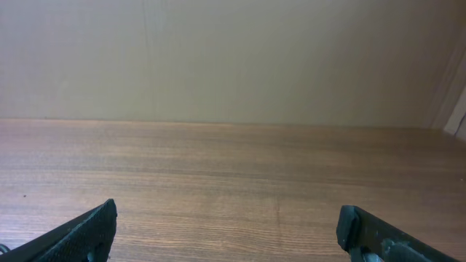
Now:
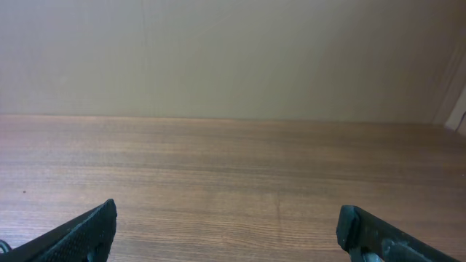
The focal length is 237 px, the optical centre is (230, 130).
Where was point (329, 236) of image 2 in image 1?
[328, 240]
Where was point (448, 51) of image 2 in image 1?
[445, 56]
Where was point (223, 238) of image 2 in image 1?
[223, 242]
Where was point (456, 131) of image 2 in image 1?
[455, 135]
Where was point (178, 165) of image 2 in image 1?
[178, 169]
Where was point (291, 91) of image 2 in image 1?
[291, 96]
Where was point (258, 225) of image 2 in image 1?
[258, 230]
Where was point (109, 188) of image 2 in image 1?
[109, 192]
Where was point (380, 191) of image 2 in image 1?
[379, 195]
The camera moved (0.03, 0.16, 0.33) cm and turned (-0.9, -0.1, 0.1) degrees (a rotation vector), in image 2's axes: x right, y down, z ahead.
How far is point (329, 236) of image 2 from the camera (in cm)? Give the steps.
Match in image 1: (328, 240)
Lens distortion: small
With the camera's turn undone = (328, 240) rotated by (0.9, 0.1, -0.1) degrees = (328, 235)
Shift in x = 328 - 329 = -1 px, too small to triangulate
Estimated depth ≈ 30.4 cm
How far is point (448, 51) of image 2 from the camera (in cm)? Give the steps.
Match in image 1: (445, 56)
Lens distortion: small
With the camera's turn undone = (445, 56) rotated by (0.9, 0.1, -0.1) degrees = (447, 51)
Shift in x = 447 - 448 = -1 px, too small to triangulate
Estimated depth ≈ 54.3 cm
